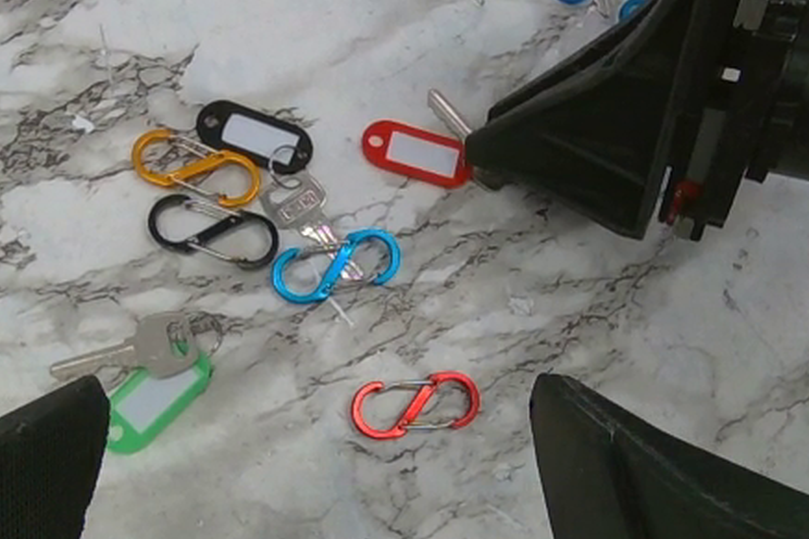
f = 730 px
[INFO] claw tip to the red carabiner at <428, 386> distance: 14 centimeters
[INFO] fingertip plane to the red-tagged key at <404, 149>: 17 centimeters
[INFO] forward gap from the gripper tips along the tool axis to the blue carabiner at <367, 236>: 12 centimeters
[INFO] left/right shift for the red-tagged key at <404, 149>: right: 3 centimeters
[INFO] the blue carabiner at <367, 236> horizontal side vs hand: right
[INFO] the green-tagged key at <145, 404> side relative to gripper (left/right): left
